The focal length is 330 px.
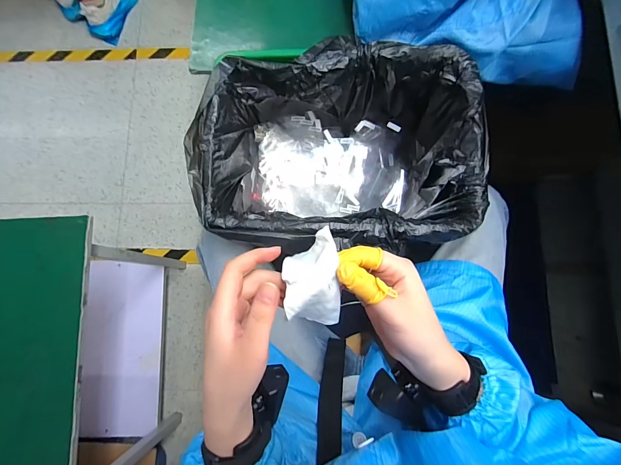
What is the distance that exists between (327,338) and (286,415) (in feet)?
0.600

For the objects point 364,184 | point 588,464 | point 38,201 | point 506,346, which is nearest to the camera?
point 588,464

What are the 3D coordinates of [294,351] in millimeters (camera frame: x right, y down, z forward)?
(-26, 191, 534)

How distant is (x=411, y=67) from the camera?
1.859ft

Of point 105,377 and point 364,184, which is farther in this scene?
point 105,377

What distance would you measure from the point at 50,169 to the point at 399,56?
122.8 centimetres

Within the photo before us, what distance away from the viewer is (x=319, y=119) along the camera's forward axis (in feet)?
2.472

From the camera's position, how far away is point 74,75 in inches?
48.17

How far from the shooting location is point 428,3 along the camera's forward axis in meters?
0.520

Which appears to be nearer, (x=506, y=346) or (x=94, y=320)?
(x=506, y=346)

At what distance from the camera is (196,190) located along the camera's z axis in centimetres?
52.3

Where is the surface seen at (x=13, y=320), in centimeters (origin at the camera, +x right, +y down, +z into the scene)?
(-54.5, 16.2, 61.2)

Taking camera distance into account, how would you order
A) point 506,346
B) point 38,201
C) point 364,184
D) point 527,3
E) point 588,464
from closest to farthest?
point 588,464 → point 506,346 → point 527,3 → point 364,184 → point 38,201

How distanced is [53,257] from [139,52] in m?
0.956

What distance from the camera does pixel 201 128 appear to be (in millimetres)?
542

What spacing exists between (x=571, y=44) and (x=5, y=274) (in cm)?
106.7

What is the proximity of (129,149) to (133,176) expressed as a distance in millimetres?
99

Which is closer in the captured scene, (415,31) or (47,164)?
(415,31)

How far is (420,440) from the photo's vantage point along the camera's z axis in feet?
0.941

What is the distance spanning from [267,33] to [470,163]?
0.479 meters

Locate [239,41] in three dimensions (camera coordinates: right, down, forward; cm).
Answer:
(-14.3, -38.4, 67.0)

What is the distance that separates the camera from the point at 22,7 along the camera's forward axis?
1.338 m

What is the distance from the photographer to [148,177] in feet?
3.773
